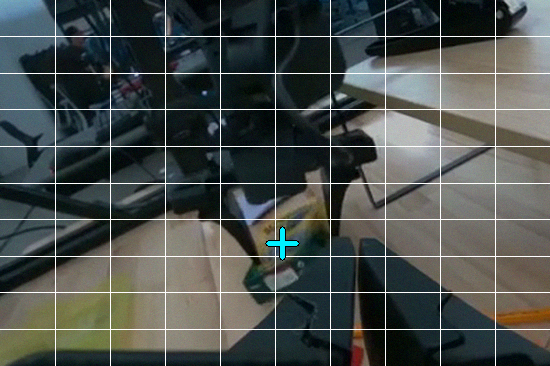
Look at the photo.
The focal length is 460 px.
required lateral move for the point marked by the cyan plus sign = Left.
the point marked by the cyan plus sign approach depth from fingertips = 27.2 cm.
